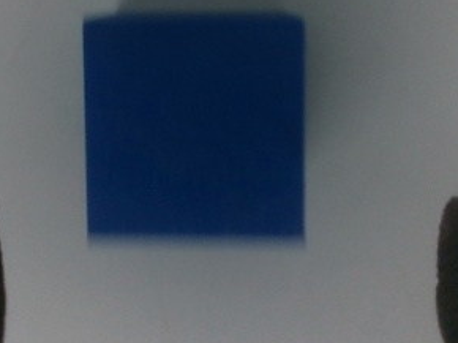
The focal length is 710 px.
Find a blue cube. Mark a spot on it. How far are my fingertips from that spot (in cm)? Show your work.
Where the fingertips would meet: at (219, 261), depth: about 11.9 cm
Blue cube: at (191, 128), depth: about 16.2 cm
Forward = object depth - fingertip depth = 16.2 - 11.9 = 4.3 cm
Right of the fingertips: about -0.5 cm
Down from the fingertips: about -1.9 cm
Distance = sqrt(forward^2 + right^2 + down^2) = sqrt(4.3^2 + (-0.5)^2 + (-1.9)^2) = 4.7 cm
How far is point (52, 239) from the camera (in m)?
0.214
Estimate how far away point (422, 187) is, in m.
0.208
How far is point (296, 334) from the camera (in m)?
0.214
